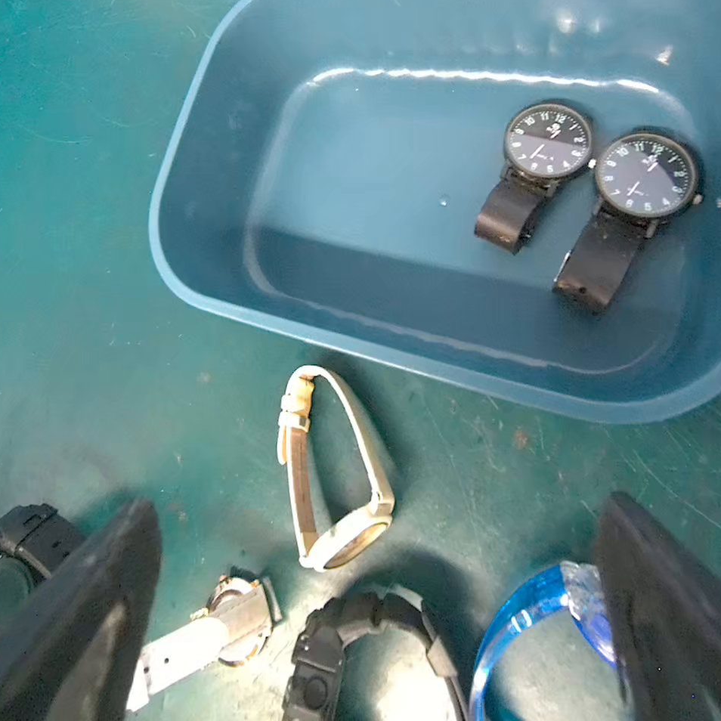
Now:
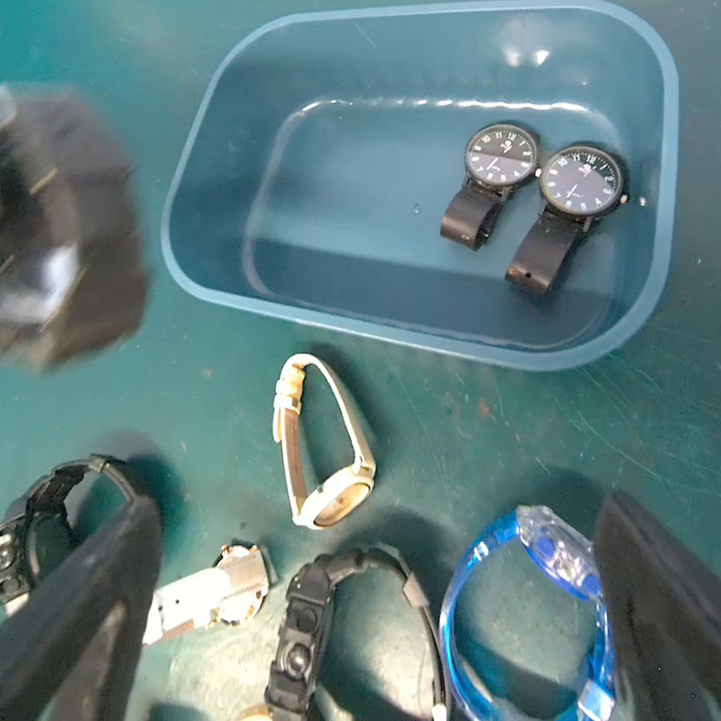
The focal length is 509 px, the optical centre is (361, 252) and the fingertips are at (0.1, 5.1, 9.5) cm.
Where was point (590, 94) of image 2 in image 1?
[660, 69]
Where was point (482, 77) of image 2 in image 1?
[527, 46]
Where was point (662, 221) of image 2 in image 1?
out of view
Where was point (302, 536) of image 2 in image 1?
[310, 573]
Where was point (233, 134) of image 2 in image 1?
[234, 108]
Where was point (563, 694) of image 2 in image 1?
out of view
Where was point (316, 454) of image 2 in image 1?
[326, 478]
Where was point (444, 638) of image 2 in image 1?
[475, 711]
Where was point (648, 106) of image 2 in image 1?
out of view
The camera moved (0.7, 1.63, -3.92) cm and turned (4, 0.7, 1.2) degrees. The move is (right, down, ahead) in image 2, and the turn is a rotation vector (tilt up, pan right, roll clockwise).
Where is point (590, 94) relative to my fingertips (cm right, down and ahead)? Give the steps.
Match in image 1: (660, 69)
Lens distortion: small
Without the rotation = (660, 69) rotated by (-4, -0.7, -1.2) degrees = (642, 103)
Disparity in x = 642 − 590 = 52 px
Pixels from centre = 642 − 361 = 281 px
Depth = (focal length × move right − pixels from centre × move ahead) / disparity = (509 × 0.7 − 281 × (-3.92)) / 52 = (356.3 − (-1101.52)) / 52 = 1457.82 / 52 = 28.0 cm
Right of the camera ≈ 12.7 cm
Down from the camera ≈ -8.1 cm
From the fingertips = (right, down, depth) − fingertips = (12.7, -8.1, 28.0) − (0.1, 5.1, 9.5) = (12.6, -13.2, 18.5) cm
Between the fingers? no
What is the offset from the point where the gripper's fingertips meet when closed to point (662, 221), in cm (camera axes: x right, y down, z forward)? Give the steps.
Match in image 1: out of view, so can't triangulate
Estimated depth ≈ 19.7 cm
Right of the camera = (x − centre x) × depth / focal length = (662 − 361) × 19.7 / 509 = 11.6 cm
Down from the camera = (y − centre y) × depth / focal length = (221 − 252) × 19.7 / 509 = -1.2 cm
From the fingertips = (right, down, depth) − fingertips = (11.6, -1.2, 19.7) − (0.1, 5.1, 9.5) = (11.5, -6.3, 10.2) cm
Between the fingers? no
